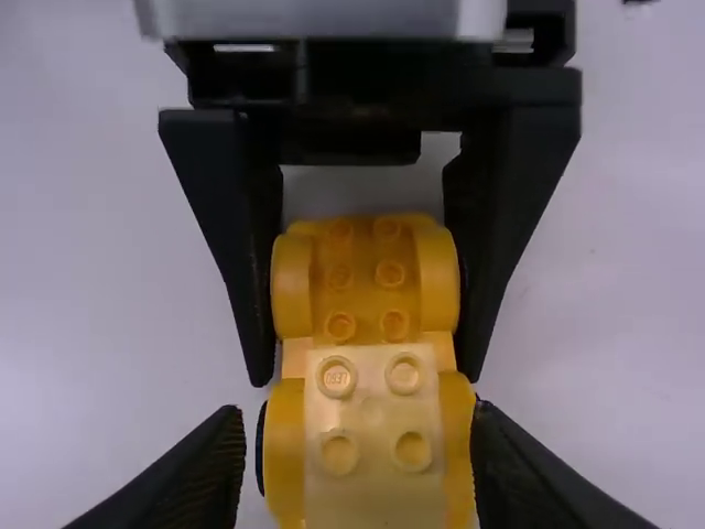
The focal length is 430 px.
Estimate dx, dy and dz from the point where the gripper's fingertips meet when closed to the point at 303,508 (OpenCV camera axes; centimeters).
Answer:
(-1.3, 2.4, 1.0)

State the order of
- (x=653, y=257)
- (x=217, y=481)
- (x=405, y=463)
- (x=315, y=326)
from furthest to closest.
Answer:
(x=653, y=257), (x=315, y=326), (x=405, y=463), (x=217, y=481)

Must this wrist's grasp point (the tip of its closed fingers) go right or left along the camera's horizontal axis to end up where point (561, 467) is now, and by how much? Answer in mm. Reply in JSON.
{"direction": "right", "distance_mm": 31}

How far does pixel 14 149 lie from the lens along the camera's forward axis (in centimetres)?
19.4

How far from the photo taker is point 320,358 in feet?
0.385

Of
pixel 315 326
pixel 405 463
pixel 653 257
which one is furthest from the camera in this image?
pixel 653 257

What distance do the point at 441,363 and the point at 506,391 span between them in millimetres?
35

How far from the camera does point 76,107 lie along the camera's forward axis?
20.4cm

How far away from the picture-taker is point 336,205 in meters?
0.175

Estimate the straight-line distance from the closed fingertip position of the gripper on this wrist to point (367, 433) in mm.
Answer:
12

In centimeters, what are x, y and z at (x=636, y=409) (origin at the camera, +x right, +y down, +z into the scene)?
(9.1, 4.5, 13.7)

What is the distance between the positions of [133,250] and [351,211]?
87 mm

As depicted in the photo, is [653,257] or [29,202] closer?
[653,257]

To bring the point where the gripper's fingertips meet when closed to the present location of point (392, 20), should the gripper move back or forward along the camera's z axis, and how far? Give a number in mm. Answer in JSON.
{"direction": "back", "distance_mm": 46}

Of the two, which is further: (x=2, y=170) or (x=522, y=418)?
(x=2, y=170)

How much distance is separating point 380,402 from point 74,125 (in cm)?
19.2

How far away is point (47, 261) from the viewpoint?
16.8 cm

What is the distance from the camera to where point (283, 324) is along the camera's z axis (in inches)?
4.93

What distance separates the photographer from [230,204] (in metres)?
0.108

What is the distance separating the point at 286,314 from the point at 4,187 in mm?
152

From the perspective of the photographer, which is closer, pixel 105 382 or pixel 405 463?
pixel 405 463

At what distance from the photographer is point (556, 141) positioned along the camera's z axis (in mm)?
103

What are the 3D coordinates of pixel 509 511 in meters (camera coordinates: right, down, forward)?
(0.028, 0.043, 0.077)

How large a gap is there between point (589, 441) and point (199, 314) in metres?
0.137

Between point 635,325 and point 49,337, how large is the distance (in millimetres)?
208

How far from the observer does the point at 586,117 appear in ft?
0.628

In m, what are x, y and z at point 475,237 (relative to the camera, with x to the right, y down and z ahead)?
(0.034, -0.009, 0.123)
